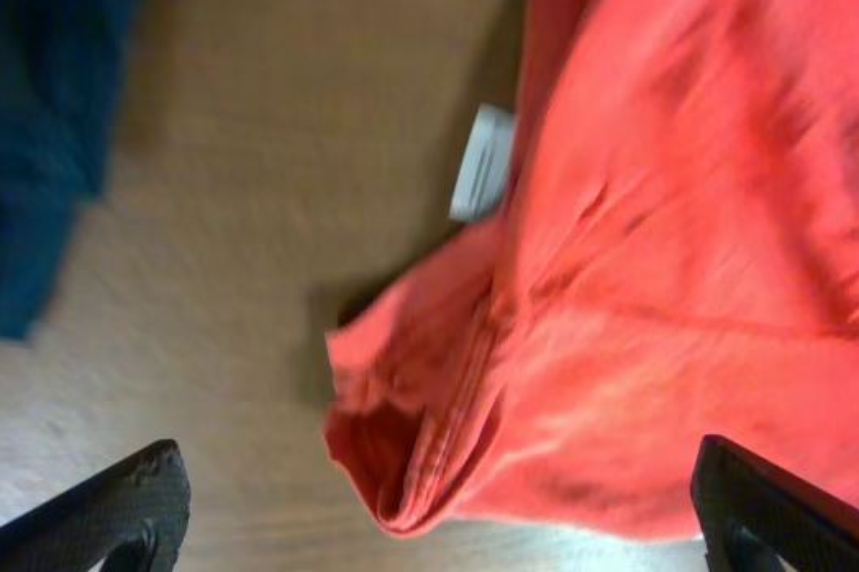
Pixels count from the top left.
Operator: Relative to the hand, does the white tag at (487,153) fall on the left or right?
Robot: right
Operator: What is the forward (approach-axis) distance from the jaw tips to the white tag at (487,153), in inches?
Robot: 4.2
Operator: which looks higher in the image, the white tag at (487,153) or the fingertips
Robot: the white tag at (487,153)
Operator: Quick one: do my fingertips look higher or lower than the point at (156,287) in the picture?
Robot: lower
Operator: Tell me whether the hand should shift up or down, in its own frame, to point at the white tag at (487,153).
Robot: up
